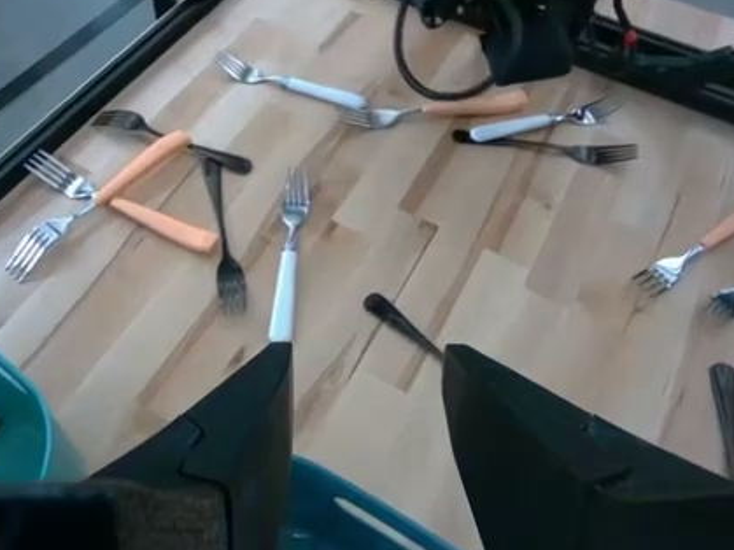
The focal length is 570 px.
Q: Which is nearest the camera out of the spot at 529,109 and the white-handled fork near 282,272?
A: The white-handled fork near 282,272.
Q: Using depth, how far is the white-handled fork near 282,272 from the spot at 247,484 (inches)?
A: 16.4 in.
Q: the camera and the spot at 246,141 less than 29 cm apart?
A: No.
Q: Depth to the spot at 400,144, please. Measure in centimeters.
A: 56.8 cm.
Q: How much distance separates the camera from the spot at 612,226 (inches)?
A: 21.2 in.
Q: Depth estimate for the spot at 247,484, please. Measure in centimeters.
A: 6.6 cm.
